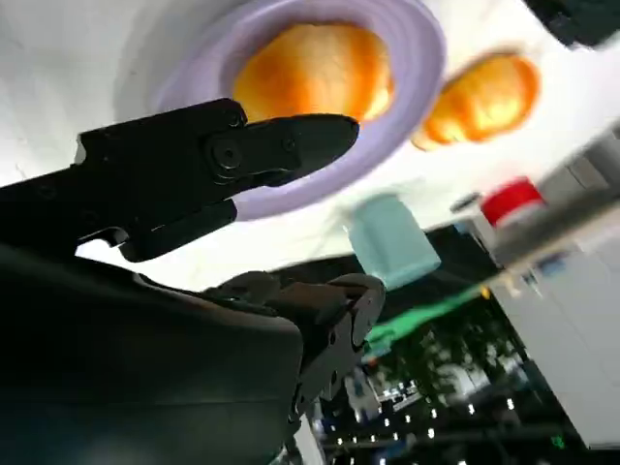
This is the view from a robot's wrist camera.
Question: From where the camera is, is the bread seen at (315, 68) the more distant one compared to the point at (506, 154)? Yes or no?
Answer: No

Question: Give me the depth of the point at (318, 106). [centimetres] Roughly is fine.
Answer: 19 cm

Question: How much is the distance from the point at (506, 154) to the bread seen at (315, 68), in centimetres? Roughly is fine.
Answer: 41 cm

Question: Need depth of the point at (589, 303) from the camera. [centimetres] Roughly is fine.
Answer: 194 cm

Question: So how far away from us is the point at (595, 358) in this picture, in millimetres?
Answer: 1979 mm

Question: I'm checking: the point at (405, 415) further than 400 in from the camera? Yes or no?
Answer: No

